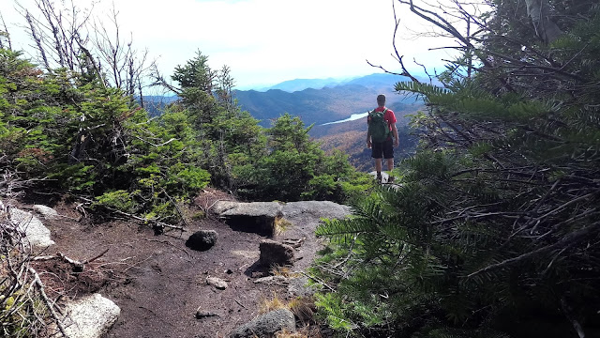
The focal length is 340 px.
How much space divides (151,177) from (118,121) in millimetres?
1184

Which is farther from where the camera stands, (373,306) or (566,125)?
(373,306)

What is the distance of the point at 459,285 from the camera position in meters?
1.12

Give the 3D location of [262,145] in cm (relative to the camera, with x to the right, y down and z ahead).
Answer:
(-122, -77, 1084)

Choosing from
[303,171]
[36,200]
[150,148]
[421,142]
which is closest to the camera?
[421,142]

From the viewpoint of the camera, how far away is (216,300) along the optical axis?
4.48 meters

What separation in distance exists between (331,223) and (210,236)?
15.8 feet

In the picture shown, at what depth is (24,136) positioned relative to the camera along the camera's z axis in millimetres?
5227

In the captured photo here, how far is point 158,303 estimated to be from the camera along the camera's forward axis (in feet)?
13.4

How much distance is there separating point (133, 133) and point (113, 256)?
2.51 meters

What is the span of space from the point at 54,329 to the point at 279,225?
4537 millimetres

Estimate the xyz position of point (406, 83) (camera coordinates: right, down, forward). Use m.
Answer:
(0.42, -0.34, 1.32)

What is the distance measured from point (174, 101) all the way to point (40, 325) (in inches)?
460

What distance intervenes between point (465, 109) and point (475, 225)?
0.42 meters

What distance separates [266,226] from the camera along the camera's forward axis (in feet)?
22.8

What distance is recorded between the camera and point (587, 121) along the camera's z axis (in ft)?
3.41

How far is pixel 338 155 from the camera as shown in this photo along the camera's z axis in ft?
33.1

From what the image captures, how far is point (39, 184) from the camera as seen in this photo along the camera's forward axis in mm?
5453

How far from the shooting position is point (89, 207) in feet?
17.6

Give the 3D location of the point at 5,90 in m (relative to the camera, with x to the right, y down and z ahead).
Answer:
(-4.95, -1.31, 5.67)

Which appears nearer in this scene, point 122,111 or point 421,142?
point 421,142

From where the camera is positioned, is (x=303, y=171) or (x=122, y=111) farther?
(x=303, y=171)

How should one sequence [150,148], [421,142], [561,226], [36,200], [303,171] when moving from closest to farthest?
1. [561,226]
2. [421,142]
3. [36,200]
4. [150,148]
5. [303,171]
